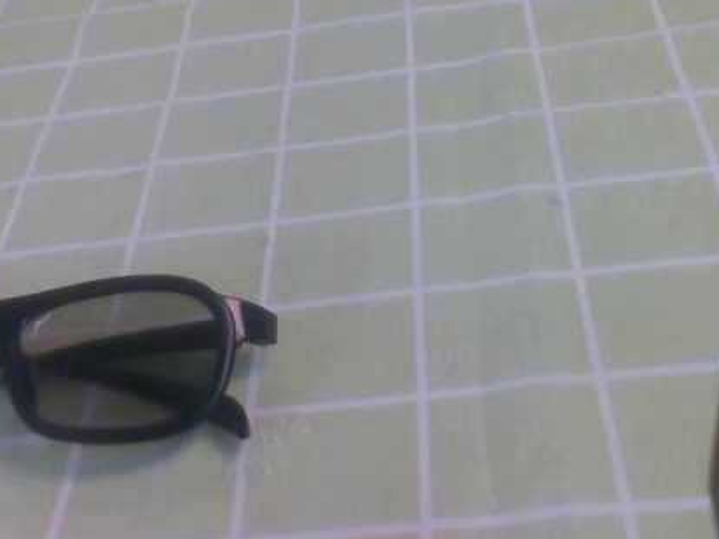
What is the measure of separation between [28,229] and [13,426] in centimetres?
9.6

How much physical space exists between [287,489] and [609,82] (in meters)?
0.21

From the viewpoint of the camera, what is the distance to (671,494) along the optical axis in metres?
0.27

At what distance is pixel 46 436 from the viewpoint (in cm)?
32.3

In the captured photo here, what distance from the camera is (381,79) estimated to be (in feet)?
1.43

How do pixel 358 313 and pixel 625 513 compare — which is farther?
pixel 358 313

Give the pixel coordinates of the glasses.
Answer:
(54, 358)

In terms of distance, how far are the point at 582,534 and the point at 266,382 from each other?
107mm

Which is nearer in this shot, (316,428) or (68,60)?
(316,428)

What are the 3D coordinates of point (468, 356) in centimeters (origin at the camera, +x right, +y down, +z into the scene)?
(3.3, 2.6, 31.7)

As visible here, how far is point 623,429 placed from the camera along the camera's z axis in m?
0.29

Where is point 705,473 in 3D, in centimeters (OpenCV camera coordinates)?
(8.9, 5.2, 27.2)

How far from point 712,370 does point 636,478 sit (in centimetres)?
4.2

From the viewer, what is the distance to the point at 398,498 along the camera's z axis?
11.29 inches

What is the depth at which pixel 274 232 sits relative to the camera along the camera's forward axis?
1.232 feet

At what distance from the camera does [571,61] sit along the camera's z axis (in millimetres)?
418

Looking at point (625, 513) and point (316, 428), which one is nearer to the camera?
point (625, 513)

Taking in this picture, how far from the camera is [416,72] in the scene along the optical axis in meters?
0.43
